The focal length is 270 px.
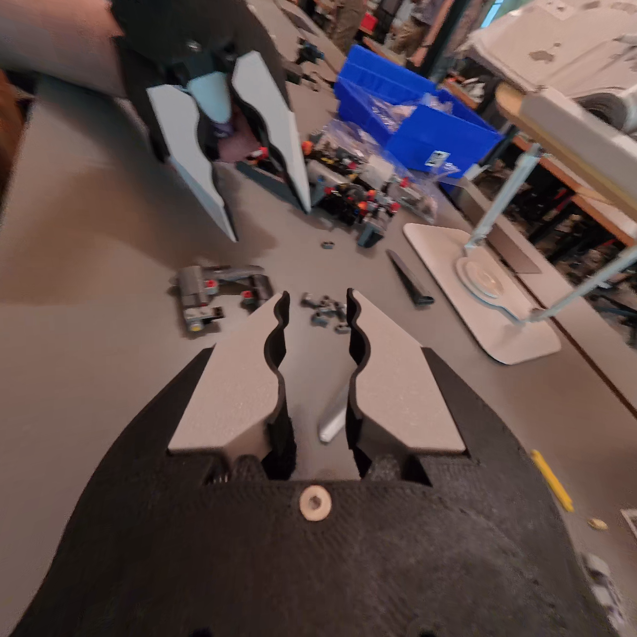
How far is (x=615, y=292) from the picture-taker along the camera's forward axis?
316.6 cm

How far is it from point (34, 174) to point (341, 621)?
31.5 centimetres

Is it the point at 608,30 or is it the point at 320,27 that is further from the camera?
the point at 320,27

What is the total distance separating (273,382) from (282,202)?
0.900 ft

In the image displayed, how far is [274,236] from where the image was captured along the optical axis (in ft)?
0.88

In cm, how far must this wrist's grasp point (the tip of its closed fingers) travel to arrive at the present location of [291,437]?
9.2

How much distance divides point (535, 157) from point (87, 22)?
1.434 feet

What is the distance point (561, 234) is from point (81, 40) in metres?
4.55

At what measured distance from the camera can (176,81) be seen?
181 millimetres

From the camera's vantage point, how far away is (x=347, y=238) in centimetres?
31.5

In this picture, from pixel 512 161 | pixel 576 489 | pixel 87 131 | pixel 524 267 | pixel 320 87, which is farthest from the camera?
pixel 512 161

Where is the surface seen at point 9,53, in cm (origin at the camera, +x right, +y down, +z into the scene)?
(-27.6, -23.7, 23.9)

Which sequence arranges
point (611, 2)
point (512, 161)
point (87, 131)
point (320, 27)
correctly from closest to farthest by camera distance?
point (87, 131) → point (611, 2) → point (512, 161) → point (320, 27)

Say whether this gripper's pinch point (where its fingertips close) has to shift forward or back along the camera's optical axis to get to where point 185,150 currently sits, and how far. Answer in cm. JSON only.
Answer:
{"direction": "forward", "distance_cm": 2.4}

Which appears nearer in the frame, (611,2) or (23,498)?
(23,498)

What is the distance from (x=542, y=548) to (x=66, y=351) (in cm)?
20.7

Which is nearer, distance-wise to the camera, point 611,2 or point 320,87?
point 611,2

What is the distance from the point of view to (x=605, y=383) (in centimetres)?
35.1

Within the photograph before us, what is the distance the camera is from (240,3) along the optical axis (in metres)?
0.17

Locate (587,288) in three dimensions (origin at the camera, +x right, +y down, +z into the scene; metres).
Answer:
(0.273, -0.031, 0.271)

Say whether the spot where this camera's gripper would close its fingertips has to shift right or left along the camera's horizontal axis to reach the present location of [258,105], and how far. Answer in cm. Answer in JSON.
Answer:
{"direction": "left", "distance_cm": 4.1}

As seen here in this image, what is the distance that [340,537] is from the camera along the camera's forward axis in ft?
0.15

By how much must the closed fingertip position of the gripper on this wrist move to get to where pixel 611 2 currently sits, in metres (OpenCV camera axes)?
(0.303, -0.312, 0.124)

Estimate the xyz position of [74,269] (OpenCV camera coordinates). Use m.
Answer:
(-0.159, -0.032, 0.175)

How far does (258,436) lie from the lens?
68 mm

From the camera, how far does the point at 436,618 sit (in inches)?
1.48
